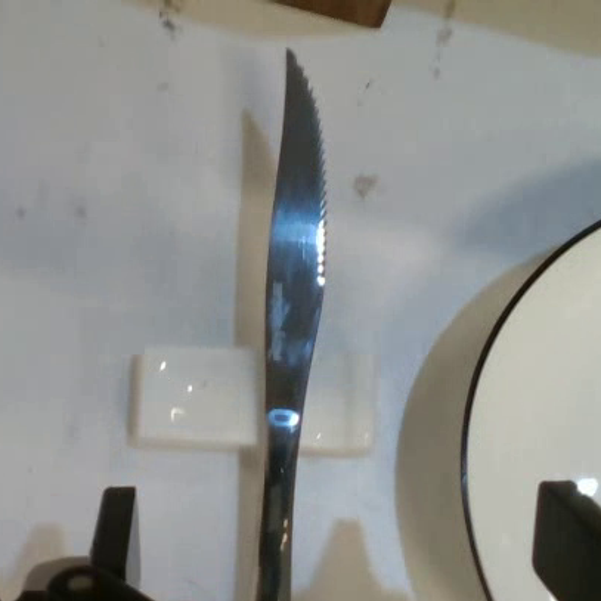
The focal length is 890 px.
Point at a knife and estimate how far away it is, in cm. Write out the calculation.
Location: (297, 228)
Opposite edges: (265, 352), (312, 356)
Span in the image = √((312 − 265)² + (356 − 352)²) = 47 px
Actual span ≈ 1.5 cm
Distance = focal length × actual span ÷ span in the image = 890 × 1.5 ÷ 47 = 28.4 cm
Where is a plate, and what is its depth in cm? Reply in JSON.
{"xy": [554, 402], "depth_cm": 27.8}
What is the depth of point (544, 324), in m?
0.271
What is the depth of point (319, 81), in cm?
31.3
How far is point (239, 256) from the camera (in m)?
0.301
